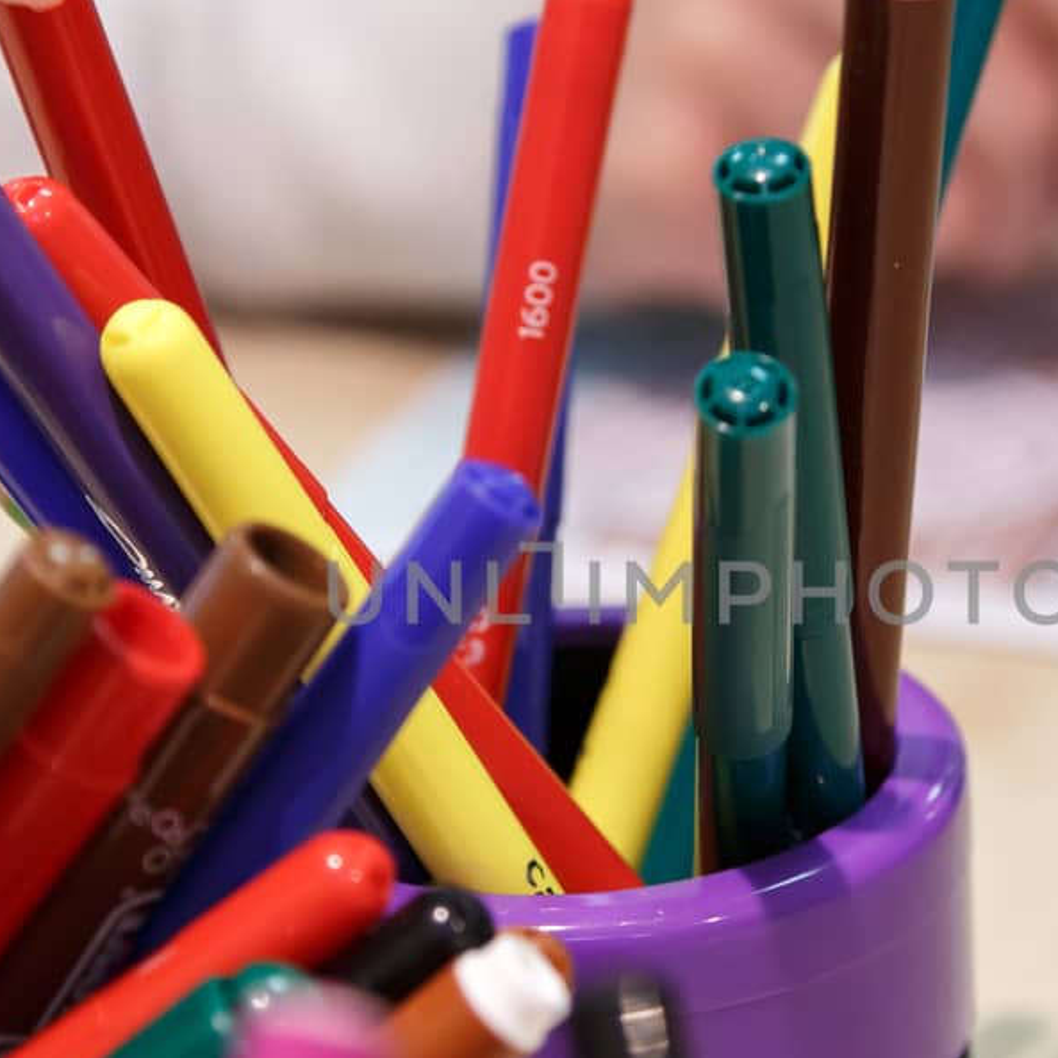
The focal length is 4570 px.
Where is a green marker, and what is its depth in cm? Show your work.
Location: (821, 505)
Opposite edges: (764, 140), (839, 819)
Size in pixels = √((839 − 764)² + (819 − 140)²) = 683 px
Physical size ≈ 7.0 cm
Distance = focal length × physical size ÷ size in pixels = 4570 × 7.0 ÷ 683 = 46.8 cm
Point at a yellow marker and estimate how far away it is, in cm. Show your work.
Location: (664, 619)
Opposite edges: (607, 835), (835, 59)
Size in pixels = √((835 − 607)² + (835 − 59)²) = 809 px
Physical size ≈ 9.4 cm
Distance = focal length × physical size ÷ size in pixels = 4570 × 9.4 ÷ 809 = 53.1 cm
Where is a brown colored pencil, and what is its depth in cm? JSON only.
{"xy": [882, 282], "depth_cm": 48.6}
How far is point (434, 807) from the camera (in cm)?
49.1
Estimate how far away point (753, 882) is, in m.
0.500
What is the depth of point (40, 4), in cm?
48.9
